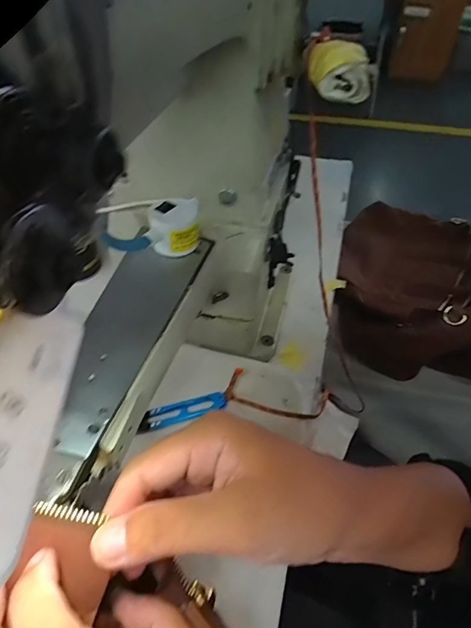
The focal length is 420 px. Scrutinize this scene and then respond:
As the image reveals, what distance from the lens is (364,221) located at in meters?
0.816

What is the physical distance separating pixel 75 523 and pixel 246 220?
0.250 meters

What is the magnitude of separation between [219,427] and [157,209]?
0.176 m

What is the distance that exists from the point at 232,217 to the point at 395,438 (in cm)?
57.8

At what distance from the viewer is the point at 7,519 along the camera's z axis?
8.8 centimetres

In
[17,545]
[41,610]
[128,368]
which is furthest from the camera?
[128,368]

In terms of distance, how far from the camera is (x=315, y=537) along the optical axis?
0.193 metres

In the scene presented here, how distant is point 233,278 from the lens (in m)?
0.366

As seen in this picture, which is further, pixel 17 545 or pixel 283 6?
pixel 283 6

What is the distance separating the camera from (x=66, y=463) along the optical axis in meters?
0.211

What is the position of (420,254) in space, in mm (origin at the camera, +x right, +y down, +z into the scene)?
(346, -111, 784)

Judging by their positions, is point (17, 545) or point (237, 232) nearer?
point (17, 545)

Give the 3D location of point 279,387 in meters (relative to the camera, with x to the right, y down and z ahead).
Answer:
(0.042, 0.072, 0.406)

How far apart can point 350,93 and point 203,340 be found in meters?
0.273

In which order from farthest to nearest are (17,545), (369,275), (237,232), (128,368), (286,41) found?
(369,275) → (237,232) → (286,41) → (128,368) → (17,545)

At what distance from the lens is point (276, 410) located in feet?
1.247

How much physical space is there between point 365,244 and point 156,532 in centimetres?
72.1

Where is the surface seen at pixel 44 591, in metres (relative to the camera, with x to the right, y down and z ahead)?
(-0.070, 0.102, 0.154)

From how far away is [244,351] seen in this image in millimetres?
447

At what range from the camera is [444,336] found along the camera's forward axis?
615 millimetres

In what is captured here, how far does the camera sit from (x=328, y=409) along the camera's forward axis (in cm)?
42.4
